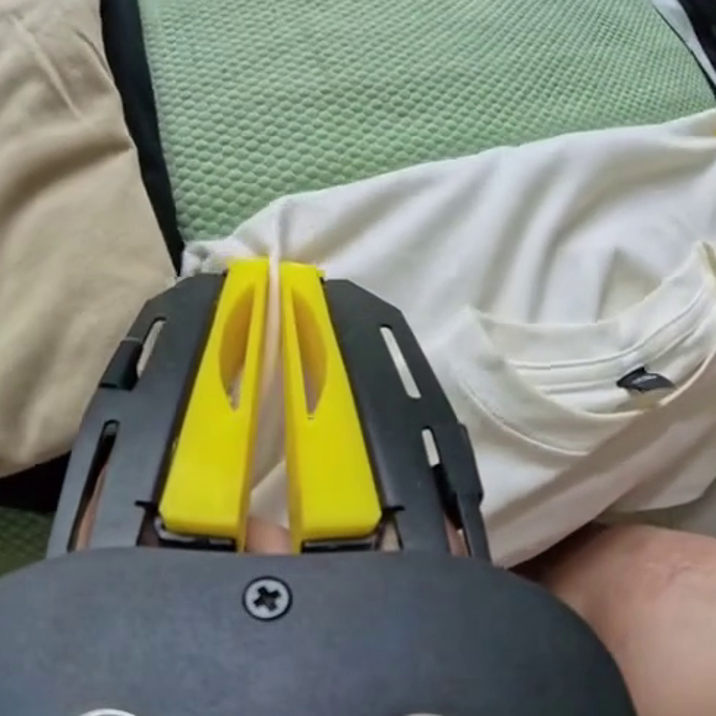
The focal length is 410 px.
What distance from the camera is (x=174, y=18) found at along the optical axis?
0.199m

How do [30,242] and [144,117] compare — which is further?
[144,117]

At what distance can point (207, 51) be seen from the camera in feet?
0.666

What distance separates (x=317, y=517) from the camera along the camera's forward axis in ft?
0.226

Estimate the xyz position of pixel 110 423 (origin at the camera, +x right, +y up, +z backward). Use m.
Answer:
(-0.048, -0.015, -0.071)

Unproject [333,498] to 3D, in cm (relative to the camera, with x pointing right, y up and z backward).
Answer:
(-0.4, -2.5, -7.2)

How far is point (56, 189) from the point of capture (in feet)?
0.413

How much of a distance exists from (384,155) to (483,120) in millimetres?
77

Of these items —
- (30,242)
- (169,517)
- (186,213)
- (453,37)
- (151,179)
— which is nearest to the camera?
(169,517)

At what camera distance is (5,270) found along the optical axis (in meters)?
0.116

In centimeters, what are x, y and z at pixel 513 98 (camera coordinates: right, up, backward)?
(11.6, 17.2, -24.3)

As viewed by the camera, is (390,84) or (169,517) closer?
(169,517)

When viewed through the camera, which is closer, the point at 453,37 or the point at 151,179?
the point at 151,179

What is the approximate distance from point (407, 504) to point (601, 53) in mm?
398

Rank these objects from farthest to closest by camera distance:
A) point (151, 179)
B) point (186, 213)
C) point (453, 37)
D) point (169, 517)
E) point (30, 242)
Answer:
point (453, 37) > point (186, 213) > point (151, 179) > point (30, 242) > point (169, 517)

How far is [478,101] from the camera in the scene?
237mm

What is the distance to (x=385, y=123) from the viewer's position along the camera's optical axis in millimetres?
226

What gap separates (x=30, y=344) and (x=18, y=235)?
0.046 meters

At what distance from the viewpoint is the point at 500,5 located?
10.01 inches

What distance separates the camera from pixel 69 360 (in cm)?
12.1

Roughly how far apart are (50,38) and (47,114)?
4.6 cm

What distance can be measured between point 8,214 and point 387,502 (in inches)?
6.66

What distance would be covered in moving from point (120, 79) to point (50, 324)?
0.472 feet
